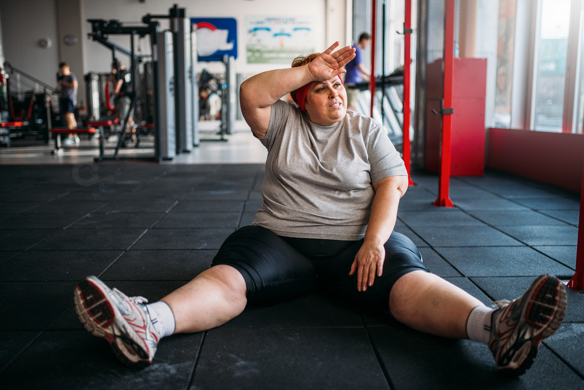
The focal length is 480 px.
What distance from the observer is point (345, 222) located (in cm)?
157

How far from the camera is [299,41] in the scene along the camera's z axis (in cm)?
1293

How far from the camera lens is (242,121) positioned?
1421 cm

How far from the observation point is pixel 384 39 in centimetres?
409

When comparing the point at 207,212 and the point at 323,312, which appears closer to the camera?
the point at 323,312

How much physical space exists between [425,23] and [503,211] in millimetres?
2556

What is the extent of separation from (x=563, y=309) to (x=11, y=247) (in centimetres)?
234

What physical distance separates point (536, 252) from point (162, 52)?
493cm

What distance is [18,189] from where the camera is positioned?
4117mm

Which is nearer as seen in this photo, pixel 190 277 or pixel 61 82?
pixel 190 277

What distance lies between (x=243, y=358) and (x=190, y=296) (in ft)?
0.71

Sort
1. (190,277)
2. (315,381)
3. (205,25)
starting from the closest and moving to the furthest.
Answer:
(315,381) → (190,277) → (205,25)

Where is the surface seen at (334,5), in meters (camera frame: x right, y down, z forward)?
(1.12, -4.98, 12.73)

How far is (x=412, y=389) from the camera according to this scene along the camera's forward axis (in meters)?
1.12

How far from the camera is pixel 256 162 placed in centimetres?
613

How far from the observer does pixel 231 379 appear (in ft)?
3.84

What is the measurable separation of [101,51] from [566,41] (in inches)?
464

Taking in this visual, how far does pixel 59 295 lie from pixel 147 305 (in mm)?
671

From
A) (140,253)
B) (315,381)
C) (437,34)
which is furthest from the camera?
(437,34)

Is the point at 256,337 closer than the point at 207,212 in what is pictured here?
Yes

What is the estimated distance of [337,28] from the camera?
42.0ft

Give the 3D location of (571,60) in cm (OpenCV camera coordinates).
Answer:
(233, -112, 402)

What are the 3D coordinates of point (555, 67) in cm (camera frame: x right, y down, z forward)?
(239, -115, 438)
